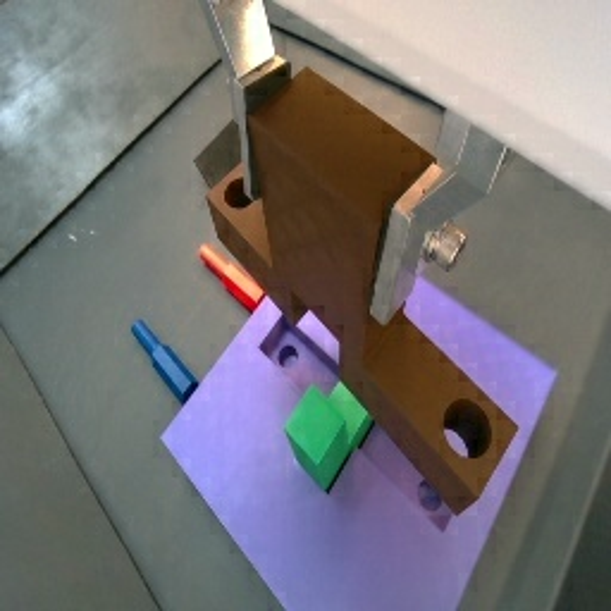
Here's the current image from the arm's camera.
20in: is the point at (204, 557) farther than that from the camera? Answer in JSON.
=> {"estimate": false}
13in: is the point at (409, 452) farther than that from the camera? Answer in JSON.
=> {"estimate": false}
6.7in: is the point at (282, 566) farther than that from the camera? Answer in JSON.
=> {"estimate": true}
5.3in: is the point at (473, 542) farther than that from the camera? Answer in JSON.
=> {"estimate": true}
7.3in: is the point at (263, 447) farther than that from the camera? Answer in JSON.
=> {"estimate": true}
